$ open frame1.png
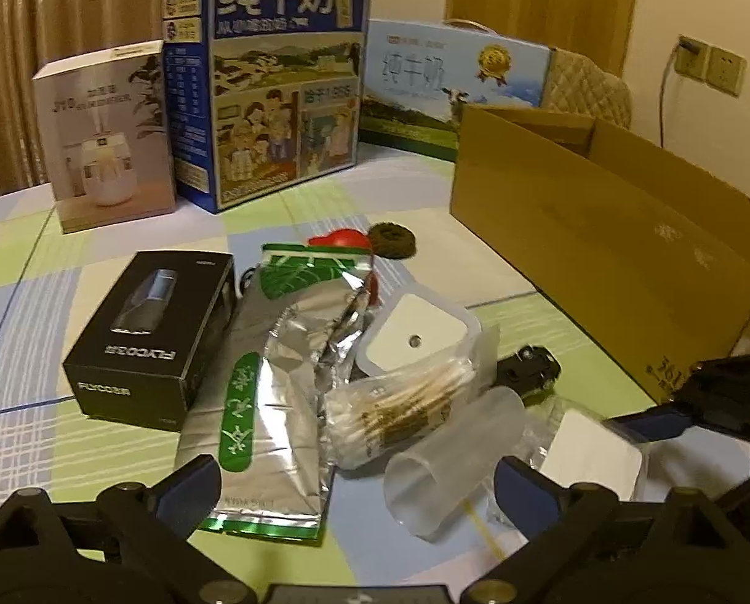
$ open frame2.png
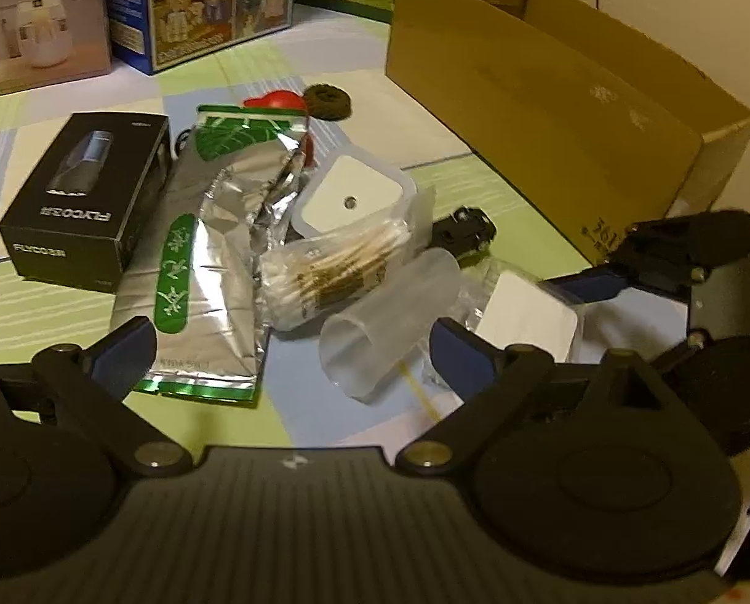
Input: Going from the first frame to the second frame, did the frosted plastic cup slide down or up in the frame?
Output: up
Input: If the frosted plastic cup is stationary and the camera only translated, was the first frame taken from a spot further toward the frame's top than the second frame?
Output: yes
